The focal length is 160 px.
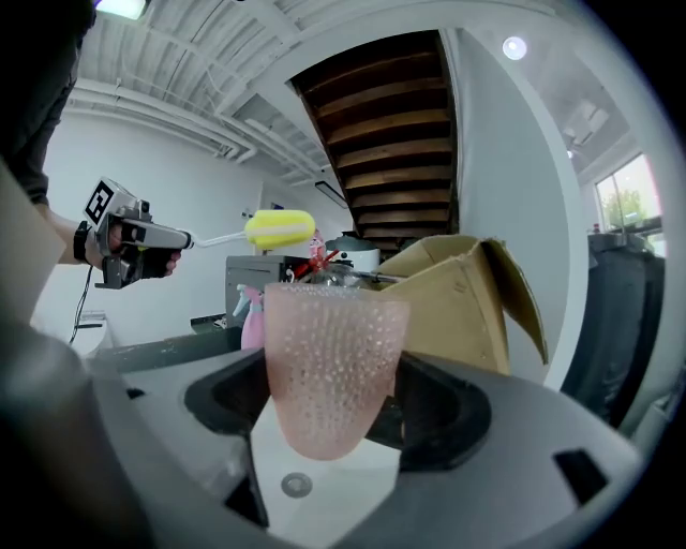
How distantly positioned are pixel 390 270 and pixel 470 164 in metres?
1.411

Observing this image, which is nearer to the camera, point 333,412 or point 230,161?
point 333,412

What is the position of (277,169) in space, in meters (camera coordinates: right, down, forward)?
(-0.981, -1.699, 2.348)

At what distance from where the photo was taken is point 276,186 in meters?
2.426

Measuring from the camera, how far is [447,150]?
104.6cm

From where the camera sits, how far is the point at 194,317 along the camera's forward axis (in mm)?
1484

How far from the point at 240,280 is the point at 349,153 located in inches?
63.21

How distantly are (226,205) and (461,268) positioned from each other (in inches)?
94.08

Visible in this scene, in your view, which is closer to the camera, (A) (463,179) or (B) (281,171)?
(A) (463,179)

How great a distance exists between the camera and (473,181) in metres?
1.051

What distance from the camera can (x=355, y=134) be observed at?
121.8 cm

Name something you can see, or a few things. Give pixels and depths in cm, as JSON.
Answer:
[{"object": "pink dimpled cup", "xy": [330, 365], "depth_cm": 6.5}]

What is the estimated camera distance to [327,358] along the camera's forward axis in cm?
6.4

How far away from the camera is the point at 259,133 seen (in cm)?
138.9

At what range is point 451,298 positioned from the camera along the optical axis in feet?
0.640

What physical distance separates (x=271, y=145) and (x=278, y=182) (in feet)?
2.894

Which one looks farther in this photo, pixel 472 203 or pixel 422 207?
pixel 422 207

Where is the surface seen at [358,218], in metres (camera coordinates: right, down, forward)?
(0.309, -0.740, 2.152)
